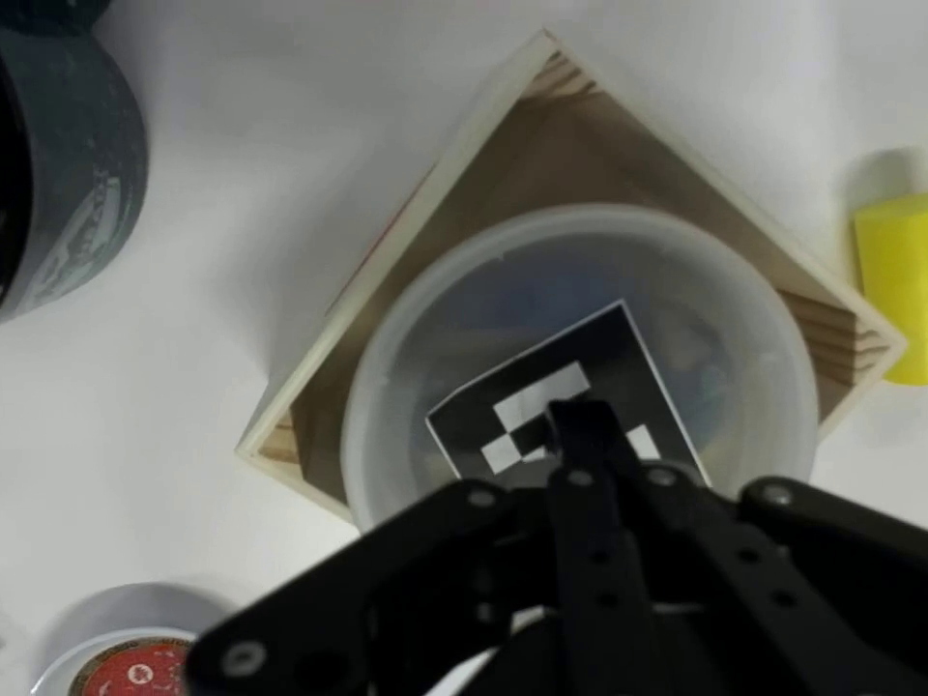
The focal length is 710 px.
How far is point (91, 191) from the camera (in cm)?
16.8
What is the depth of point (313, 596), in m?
0.10
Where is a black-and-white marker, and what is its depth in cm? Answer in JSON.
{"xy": [539, 396], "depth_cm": 17.0}
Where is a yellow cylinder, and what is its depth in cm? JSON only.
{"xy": [913, 289], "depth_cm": 23.7}
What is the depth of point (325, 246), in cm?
23.6
